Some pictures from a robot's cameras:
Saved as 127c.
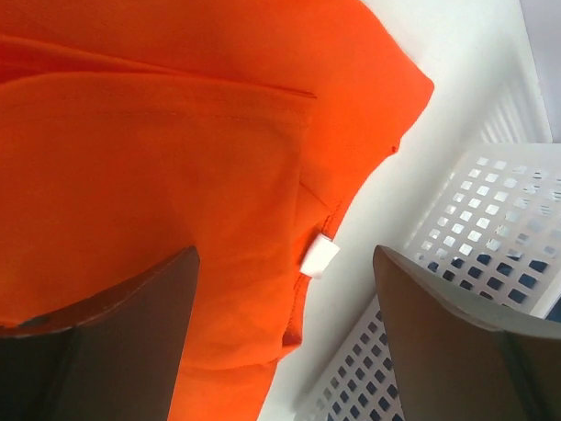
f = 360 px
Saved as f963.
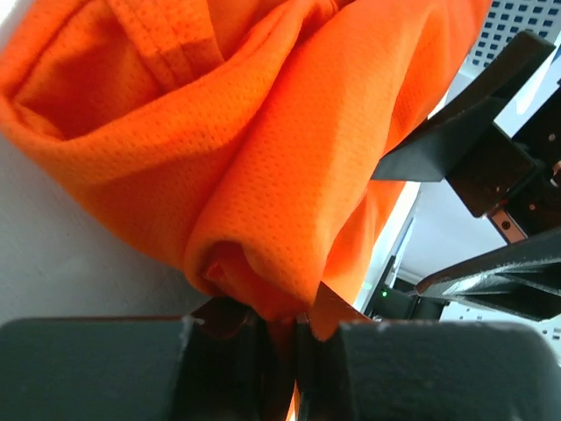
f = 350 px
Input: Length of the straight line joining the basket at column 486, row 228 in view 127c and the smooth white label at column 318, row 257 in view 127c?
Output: Around 11.5 cm
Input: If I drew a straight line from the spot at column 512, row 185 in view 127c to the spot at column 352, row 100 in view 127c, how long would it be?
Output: Around 13.5 cm
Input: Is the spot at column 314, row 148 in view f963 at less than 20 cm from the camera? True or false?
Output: True
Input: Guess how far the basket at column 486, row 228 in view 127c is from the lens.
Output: Around 23.3 cm
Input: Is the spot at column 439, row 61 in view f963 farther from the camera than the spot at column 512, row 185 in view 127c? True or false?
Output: False
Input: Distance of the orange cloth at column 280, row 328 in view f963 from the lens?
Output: Around 8.4 cm
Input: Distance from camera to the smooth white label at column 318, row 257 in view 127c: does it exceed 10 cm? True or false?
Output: True
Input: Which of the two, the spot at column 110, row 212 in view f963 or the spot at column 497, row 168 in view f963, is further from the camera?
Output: The spot at column 497, row 168 in view f963
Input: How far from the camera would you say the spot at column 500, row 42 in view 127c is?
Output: Around 24.8 cm
